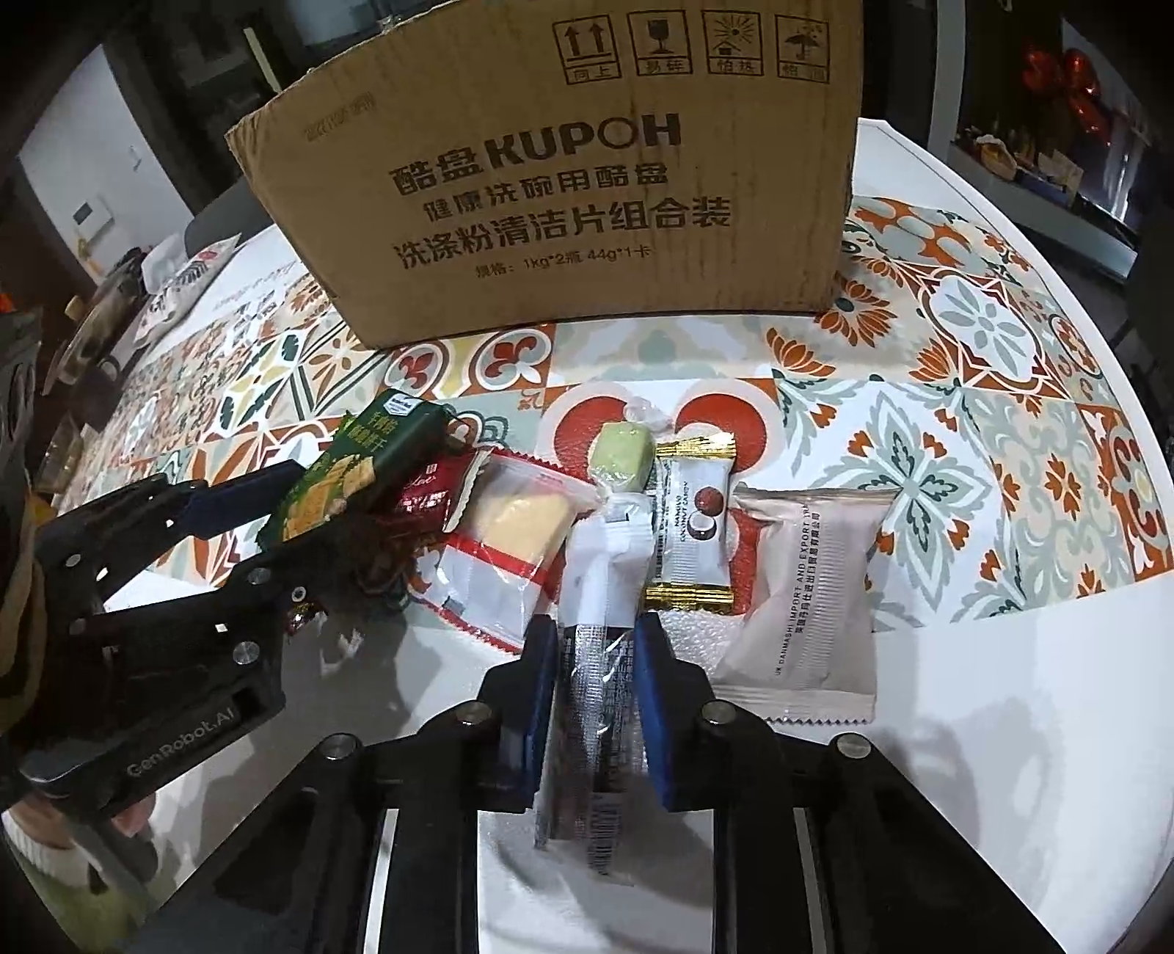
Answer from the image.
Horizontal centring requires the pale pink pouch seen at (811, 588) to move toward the left.
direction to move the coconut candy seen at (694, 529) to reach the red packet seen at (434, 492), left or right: left
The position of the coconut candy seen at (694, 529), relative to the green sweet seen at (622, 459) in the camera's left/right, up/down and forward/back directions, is 2 cm right, 2 cm down and 2 cm back.
